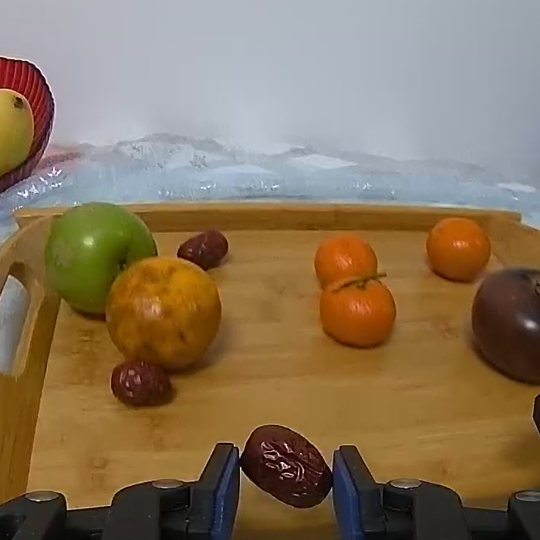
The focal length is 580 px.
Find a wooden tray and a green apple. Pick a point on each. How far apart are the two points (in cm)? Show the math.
Wooden tray: pixel (0, 420), depth ≈ 21.2 cm
Green apple: pixel (92, 265), depth ≈ 26.9 cm
Gap across the image ≈ 7.1 cm
Depth gap = 26.9 − 21.2 = 5.7 cm
Total distance = √(gap across the image² + depth gap²) = √(7.1² + 5.7²) = 9.1 cm
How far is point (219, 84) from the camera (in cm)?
64.0
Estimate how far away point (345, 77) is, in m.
0.656
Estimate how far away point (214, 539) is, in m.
0.099
